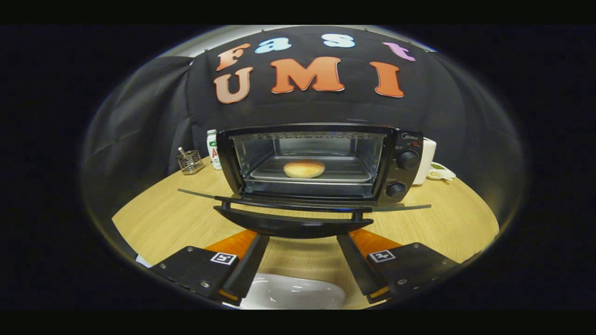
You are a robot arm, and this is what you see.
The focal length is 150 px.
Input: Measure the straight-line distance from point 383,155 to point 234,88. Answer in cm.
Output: 89.0cm.
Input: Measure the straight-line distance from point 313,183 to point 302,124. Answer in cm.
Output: 12.0cm.
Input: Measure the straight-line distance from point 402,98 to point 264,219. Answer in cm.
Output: 83.4cm.
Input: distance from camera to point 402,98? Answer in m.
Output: 0.548m.
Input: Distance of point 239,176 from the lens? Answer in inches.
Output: 11.4in.
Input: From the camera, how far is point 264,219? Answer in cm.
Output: 10.9cm.
